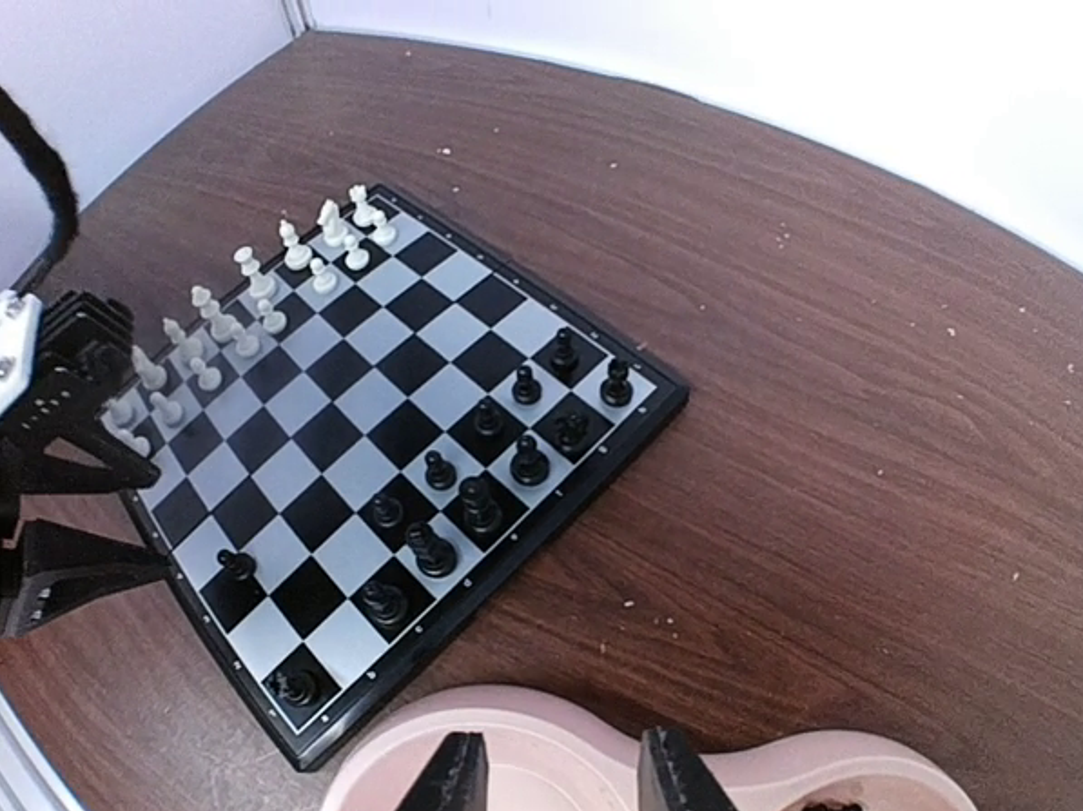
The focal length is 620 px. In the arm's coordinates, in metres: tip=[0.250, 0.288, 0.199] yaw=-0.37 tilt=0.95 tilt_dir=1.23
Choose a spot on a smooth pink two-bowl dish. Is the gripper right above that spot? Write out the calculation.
Smooth pink two-bowl dish: pixel (563, 781)
Spot straight below the gripper: (583, 761)
Gap right in the picture ≈ -0.009 m
Gap up in the picture ≈ -0.009 m
Picture right, in the arm's axes = (cos(yaw), sin(yaw)) = (cos(-0.37), sin(-0.37)) = (0.932, -0.362)
Picture up, in the arm's axes = (-sin(yaw), cos(yaw)) = (0.362, 0.932)
Move = gap right × picture right + gap up × picture up = -0.009 × (0.932, -0.362) + (-0.009) × (0.362, 0.932) = (-0.012, -0.005) m
New position = tip + move = (0.250, 0.288) + (-0.012, -0.005) = (0.238, 0.283) m
Distance to move = √((-0.012)² + (-0.005)²) = 0.013 m
Lined up (within 0.02 m)? 0.013 < 0.02, so yes
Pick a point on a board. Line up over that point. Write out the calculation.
Board: pixel (381, 367)
Spot straight below the gripper: (583, 761)
Gap right in the picture ≈ -0.109 m
Gap up in the picture ≈ 0.207 m
Picture right, in the arm's axes = (cos(yaw), sin(yaw)) = (cos(-0.37), sin(-0.37)) = (0.932, -0.362)
Picture up, in the arm's axes = (-sin(yaw), cos(yaw)) = (0.362, 0.932)
Move = gap right × picture right + gap up × picture up = -0.109 × (0.932, -0.362) + 0.207 × (0.362, 0.932) = (-0.027, 0.232) m
New position = tip + move = (0.250, 0.288) + (-0.027, 0.232) = (0.223, 0.520) m
Distance to move = √((-0.027)² + 0.232²) = 0.234 m
Lined up before moving (within 0.02 m)? 0.234 ≥ 0.02, so no
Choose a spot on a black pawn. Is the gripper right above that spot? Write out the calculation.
Black pawn: pixel (614, 389)
Spot straight below the gripper: (583, 761)
Gap right in the picture ≈ 0.021 m
Gap up in the picture ≈ 0.183 m
Picture right, in the arm's axes = (cos(yaw), sin(yaw)) = (cos(-0.37), sin(-0.37)) = (0.932, -0.362)
Picture up, in the arm's axes = (-sin(yaw), cos(yaw)) = (0.362, 0.932)
Move = gap right × picture right + gap up × picture up = 0.021 × (0.932, -0.362) + 0.183 × (0.362, 0.932) = (0.086, 0.163) m
New position = tip + move = (0.250, 0.288) + (0.086, 0.163) = (0.336, 0.451) m
Distance to move = √(0.086² + 0.163²) = 0.184 m
Lined up (within 0.02 m)? 0.184 ≥ 0.02, so no
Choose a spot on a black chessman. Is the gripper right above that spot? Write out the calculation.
Black chessman: pixel (438, 557)
Spot straight below the gripper: (583, 761)
Gap right in the picture ≈ -0.065 m
Gap up in the picture ≈ 0.093 m
Picture right, in the arm's axes = (cos(yaw), sin(yaw)) = (cos(-0.37), sin(-0.37)) = (0.932, -0.362)
Picture up, in the arm's axes = (-sin(yaw), cos(yaw)) = (0.362, 0.932)
Move = gap right × picture right + gap up × picture up = -0.065 × (0.932, -0.362) + 0.093 × (0.362, 0.932) = (-0.027, 0.110) m
New position = tip + move = (0.250, 0.288) + (-0.027, 0.110) = (0.223, 0.398) m
Distance to move = √((-0.027)² + 0.110²) = 0.113 m
Lined up (within 0.02 m)? 0.113 ≥ 0.02, so no
